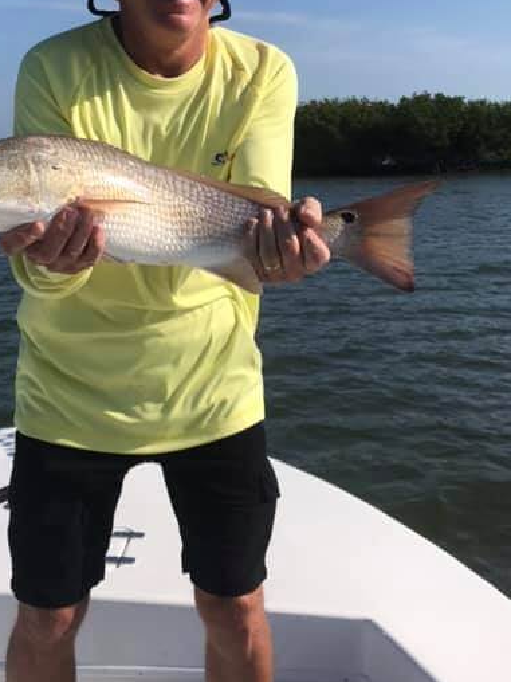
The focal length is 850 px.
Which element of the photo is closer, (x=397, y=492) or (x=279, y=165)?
(x=279, y=165)

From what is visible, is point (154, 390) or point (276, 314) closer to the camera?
point (154, 390)

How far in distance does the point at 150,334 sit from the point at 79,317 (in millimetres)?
229

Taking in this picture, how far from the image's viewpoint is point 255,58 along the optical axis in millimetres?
2824

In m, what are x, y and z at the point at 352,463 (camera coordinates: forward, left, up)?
(10.45, -1.13, -1.43)

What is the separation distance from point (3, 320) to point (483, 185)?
4728cm

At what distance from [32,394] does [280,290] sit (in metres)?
18.4

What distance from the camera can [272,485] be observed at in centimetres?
287

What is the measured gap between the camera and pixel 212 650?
294cm

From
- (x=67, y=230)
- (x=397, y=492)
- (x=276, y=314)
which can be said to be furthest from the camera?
(x=276, y=314)

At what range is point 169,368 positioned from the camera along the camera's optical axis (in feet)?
8.62

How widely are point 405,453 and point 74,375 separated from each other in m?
8.49

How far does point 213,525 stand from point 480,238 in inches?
1131

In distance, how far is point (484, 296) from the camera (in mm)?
19531

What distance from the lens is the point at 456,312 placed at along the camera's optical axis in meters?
18.0

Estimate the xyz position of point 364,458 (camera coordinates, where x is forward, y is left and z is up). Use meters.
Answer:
(10.59, -1.29, -1.39)

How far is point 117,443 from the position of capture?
2.62 meters

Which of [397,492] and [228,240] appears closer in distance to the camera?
[228,240]

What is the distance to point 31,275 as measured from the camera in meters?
2.56

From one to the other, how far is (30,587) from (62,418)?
539 millimetres

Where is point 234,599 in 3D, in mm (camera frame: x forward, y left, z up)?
(2814, 74, -814)

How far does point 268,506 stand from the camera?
2.85 meters

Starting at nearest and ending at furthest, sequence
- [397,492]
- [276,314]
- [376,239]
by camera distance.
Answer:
[376,239] → [397,492] → [276,314]
